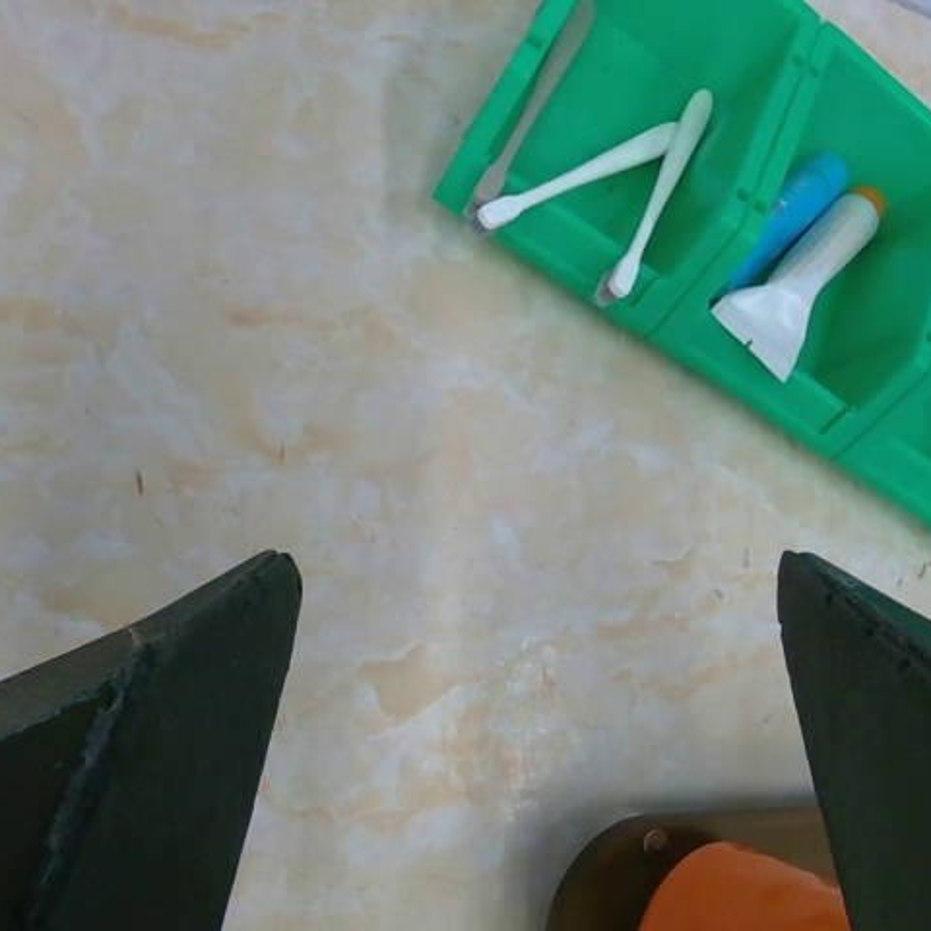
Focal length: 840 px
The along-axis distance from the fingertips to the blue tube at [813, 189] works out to 328 mm.
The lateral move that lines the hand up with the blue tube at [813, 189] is 152 mm right.
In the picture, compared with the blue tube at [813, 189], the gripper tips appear lower.
